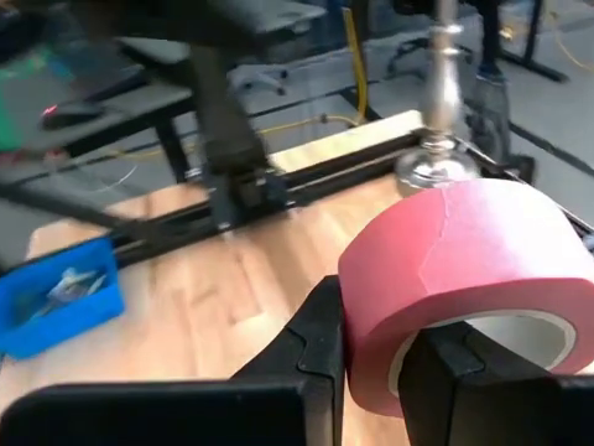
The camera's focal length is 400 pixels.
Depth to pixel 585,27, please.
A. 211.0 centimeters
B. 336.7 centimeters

B.

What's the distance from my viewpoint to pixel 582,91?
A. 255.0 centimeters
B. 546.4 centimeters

A.

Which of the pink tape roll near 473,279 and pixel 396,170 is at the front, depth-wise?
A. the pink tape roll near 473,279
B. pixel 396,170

A.

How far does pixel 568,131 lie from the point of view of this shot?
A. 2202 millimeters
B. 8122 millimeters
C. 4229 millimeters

A.

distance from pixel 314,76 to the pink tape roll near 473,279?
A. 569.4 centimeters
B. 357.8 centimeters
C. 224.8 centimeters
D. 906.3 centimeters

B.

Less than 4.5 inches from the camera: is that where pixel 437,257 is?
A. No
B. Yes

B.

